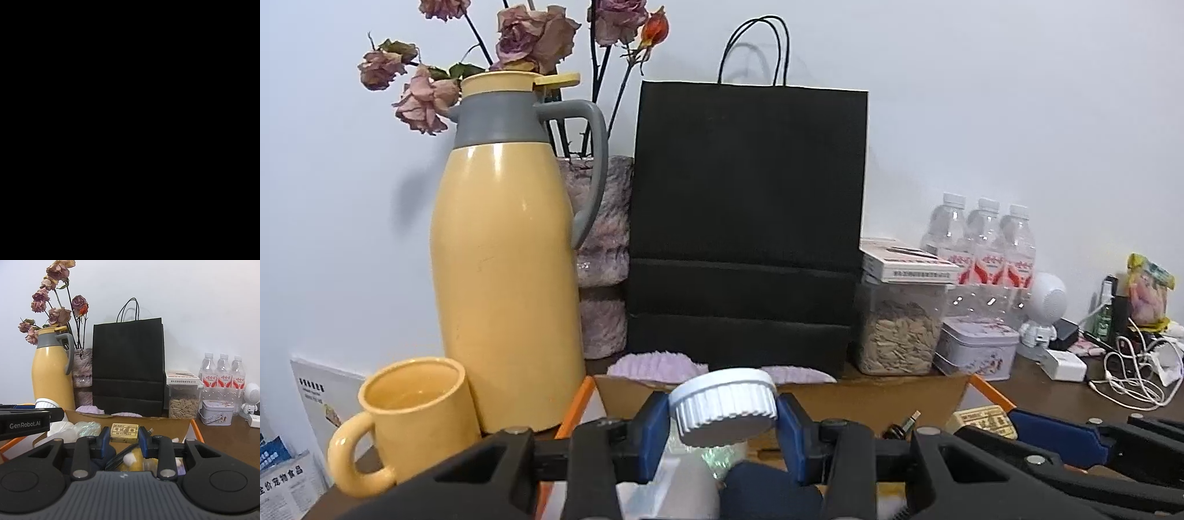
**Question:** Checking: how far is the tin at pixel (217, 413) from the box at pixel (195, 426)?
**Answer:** 19.4 cm

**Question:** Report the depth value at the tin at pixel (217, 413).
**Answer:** 40.4 cm

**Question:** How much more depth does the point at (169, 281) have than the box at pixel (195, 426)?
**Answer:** 19.7 cm

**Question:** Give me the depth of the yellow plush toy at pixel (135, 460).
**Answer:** 17.3 cm

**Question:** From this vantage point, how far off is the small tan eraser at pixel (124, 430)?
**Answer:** 14.3 cm

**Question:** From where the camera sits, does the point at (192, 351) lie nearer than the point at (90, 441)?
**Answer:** no

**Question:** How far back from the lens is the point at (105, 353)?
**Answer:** 50.4 cm

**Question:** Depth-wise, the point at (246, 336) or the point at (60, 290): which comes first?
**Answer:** the point at (246, 336)

